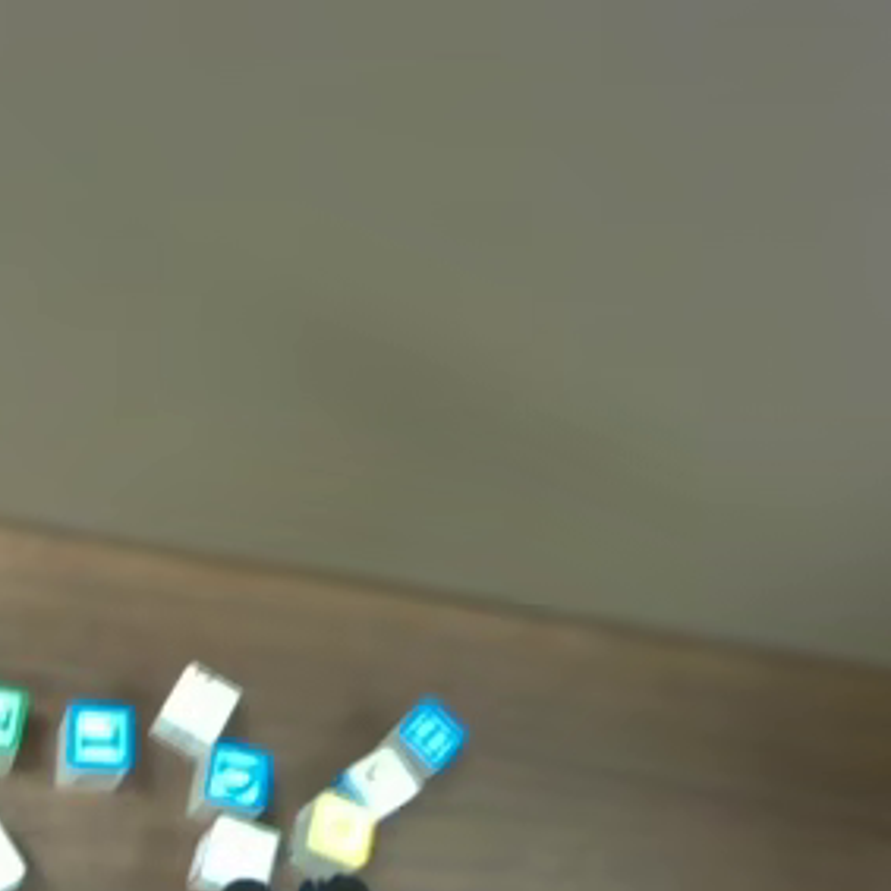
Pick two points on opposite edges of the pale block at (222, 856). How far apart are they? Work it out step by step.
Real size ≈ 3.6 cm
Edge pixels: (196, 849), (272, 871)
Apparent size = √((272 − 196)² + (871 − 849)²) = 79 px
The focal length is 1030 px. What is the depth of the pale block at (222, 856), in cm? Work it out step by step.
Depth = focal length × real size ÷ apparent size = 1030 × 3.6 ÷ 79 = 46.9 cm
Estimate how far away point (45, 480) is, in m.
0.531
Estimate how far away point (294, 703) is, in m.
0.554
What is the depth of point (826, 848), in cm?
62.6
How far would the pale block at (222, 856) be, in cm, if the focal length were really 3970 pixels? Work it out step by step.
Depth = focal length × real size ÷ apparent size = 3970 × 3.6 ÷ 79 = 180.9 cm
